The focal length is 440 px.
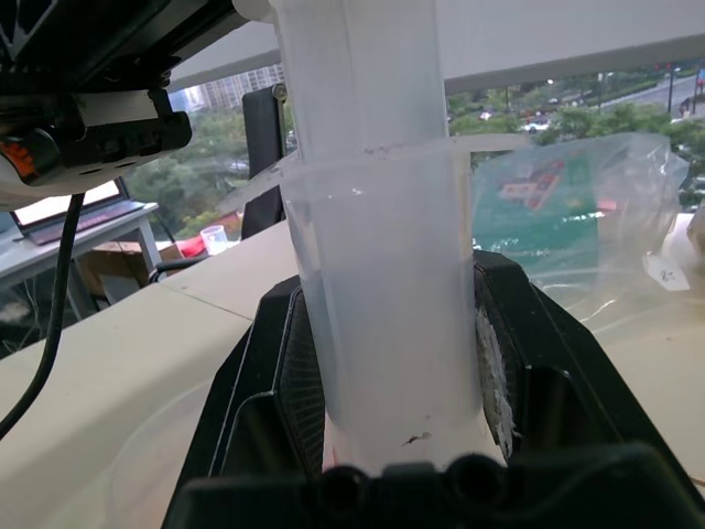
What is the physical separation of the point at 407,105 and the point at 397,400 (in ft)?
0.171

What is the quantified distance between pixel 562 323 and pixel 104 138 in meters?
0.109

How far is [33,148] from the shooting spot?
0.100 metres

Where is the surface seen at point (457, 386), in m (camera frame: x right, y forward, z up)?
(0.021, 0.081, -0.023)

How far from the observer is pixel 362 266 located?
74 mm

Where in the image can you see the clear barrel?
(386, 320)

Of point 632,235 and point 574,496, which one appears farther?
point 632,235

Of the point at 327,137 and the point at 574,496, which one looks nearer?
the point at 574,496

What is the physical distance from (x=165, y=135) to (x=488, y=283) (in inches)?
3.94

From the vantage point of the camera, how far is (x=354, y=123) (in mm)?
73

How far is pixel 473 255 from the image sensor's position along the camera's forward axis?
0.082m

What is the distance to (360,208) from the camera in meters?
0.071

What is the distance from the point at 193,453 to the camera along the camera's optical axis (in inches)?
2.29

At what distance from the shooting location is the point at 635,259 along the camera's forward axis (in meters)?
0.335

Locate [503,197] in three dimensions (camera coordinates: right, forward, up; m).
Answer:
(0.156, 0.428, 0.066)

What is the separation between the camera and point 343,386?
0.082m

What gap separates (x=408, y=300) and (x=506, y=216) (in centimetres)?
36.5
